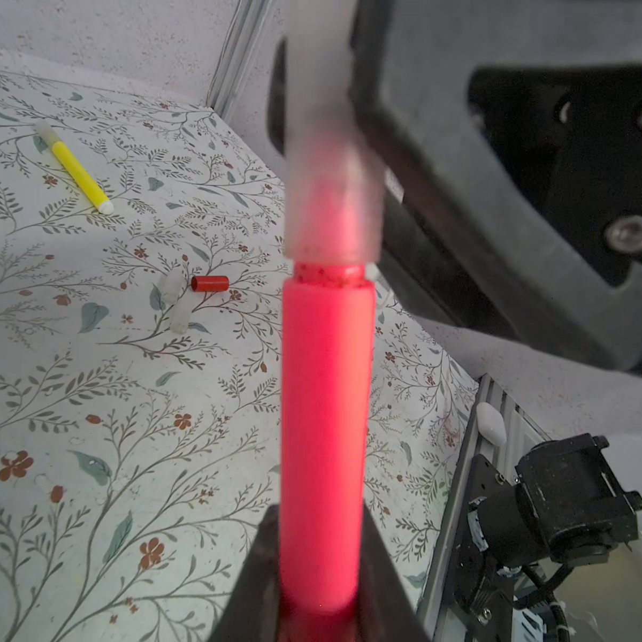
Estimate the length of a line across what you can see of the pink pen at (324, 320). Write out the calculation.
Actual size ≈ 1.4 cm
Edge pixels: (283, 320), (374, 322)
Size in the image = sqrt((374 - 283)^2 + (322 - 320)^2) = 91 px
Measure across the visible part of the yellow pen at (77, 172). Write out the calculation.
Actual size ≈ 13.6 cm
Edge pixels: (37, 122), (111, 214)
Size in the image = sqrt((111 - 37)^2 + (214 - 122)^2) = 118 px
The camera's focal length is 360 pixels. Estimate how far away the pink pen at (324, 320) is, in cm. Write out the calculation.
Distance = focal length * actual size / size in the image = 360 * 1.4 / 91 = 5.5 cm
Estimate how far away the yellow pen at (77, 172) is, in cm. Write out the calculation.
Distance = focal length * actual size / size in the image = 360 * 13.6 / 118 = 41.5 cm
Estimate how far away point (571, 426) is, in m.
0.611
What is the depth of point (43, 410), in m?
0.246
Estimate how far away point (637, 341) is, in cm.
7.3
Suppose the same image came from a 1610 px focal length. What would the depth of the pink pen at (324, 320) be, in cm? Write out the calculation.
Distance = focal length * actual size / size in the image = 1610 * 1.4 / 91 = 24.8 cm
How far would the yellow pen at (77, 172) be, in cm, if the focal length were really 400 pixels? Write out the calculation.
Distance = focal length * actual size / size in the image = 400 * 13.6 / 118 = 46.1 cm
